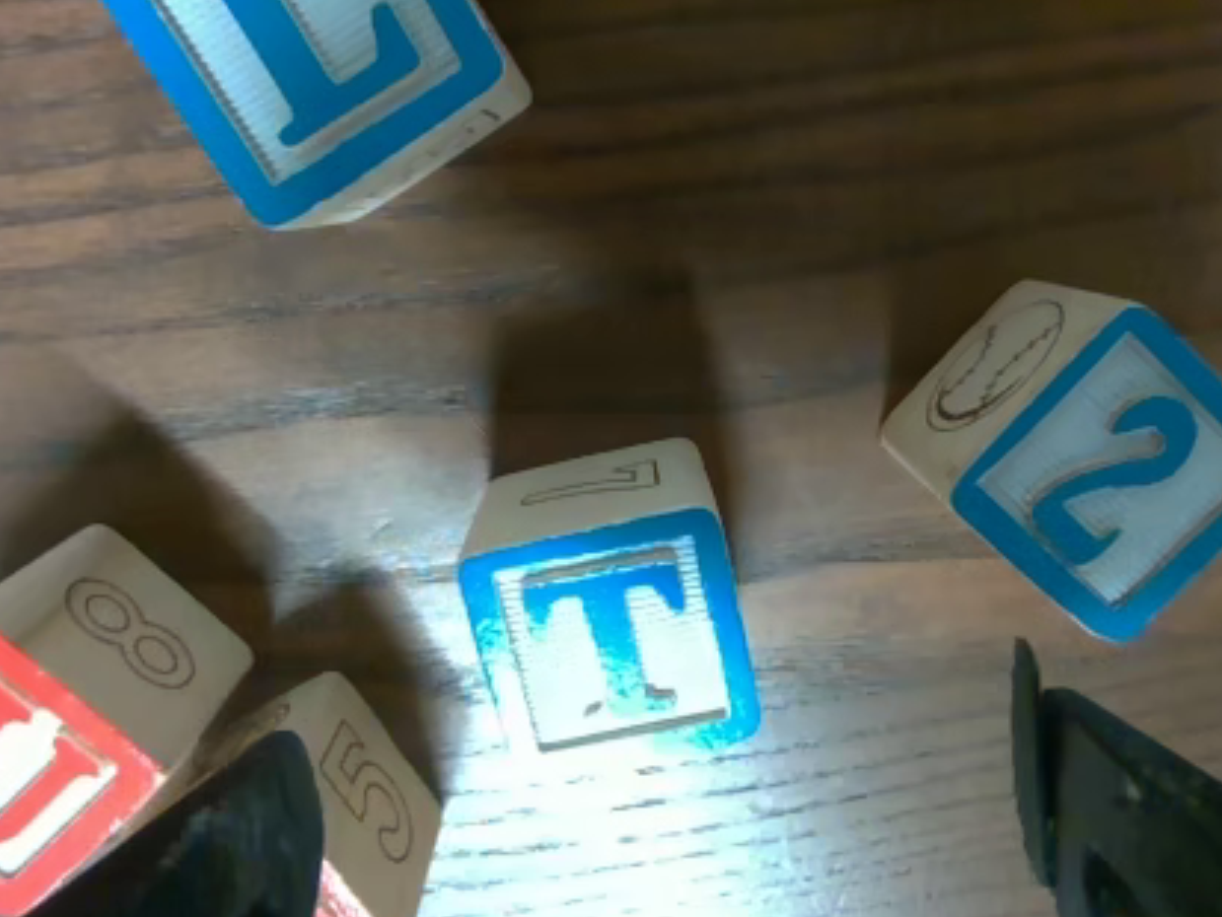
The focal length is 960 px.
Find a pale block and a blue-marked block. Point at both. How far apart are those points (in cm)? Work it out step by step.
Pale block: pixel (1072, 430), depth ≈ 10.5 cm
Blue-marked block: pixel (309, 34), depth ≈ 9.3 cm
Offset across the image ≈ 8.9 cm
Depth offset = 10.5 − 9.3 = 1.2 cm
Distance = √(offset across the image² + depth offset²) = √(8.9² + 1.2²) = 9.0 cm
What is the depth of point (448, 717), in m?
0.146
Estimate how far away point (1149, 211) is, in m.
0.131
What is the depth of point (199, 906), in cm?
6.6
